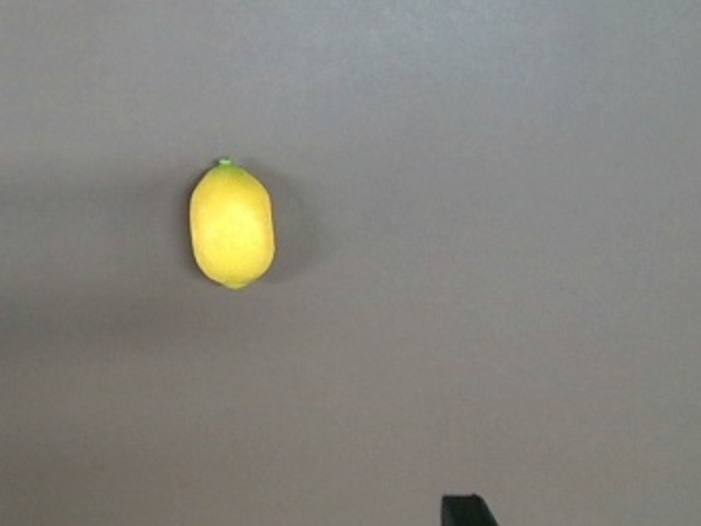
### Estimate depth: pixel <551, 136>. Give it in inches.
It's 24 inches away.

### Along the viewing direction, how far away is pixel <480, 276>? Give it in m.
0.63 meters, roughly.

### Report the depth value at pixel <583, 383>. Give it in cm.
It's roughly 66 centimeters from the lens.

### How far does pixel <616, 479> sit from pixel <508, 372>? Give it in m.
I'd say 0.13 meters.

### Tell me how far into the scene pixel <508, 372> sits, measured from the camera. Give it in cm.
Looks like 66 centimeters.

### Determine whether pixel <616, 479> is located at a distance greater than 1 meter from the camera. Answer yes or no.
no

